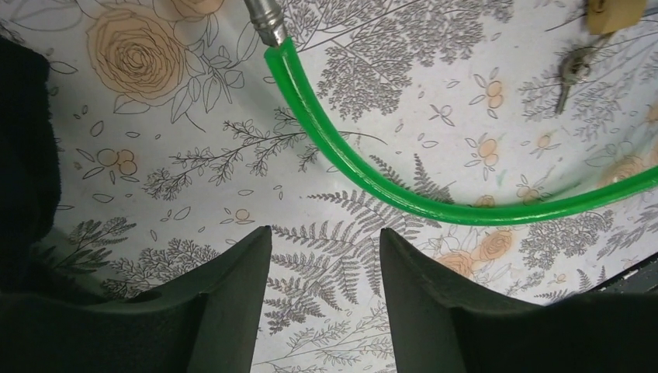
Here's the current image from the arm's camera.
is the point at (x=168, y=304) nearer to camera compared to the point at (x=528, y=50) Yes.
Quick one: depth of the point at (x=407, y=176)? 0.206 m.
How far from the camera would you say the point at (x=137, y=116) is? 0.157 m.
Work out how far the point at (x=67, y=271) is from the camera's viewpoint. 0.182 m.
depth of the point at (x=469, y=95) 0.192 m.
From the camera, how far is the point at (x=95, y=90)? 0.148 m.
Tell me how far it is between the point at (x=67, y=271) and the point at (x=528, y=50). 0.286 m.
